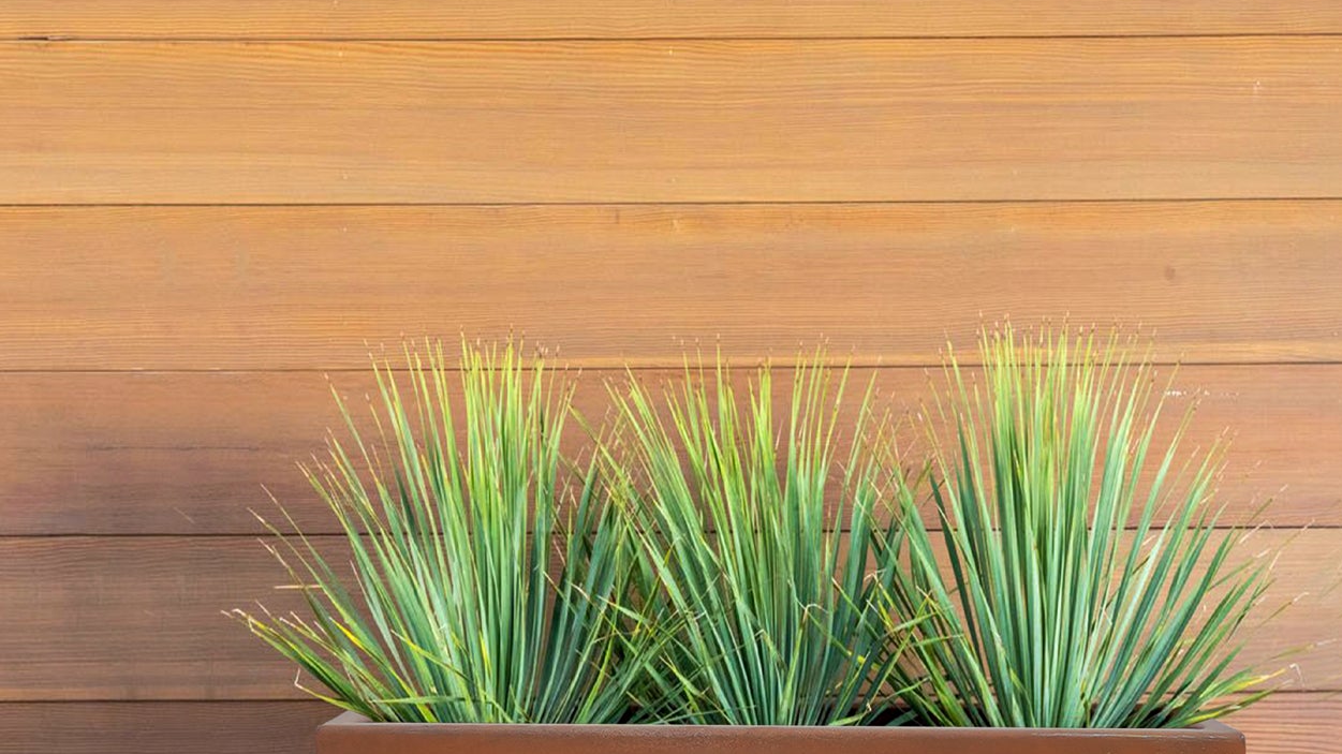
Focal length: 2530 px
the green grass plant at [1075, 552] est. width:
0.45 metres
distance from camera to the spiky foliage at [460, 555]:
2.68 metres
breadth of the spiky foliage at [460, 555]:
0.42 metres
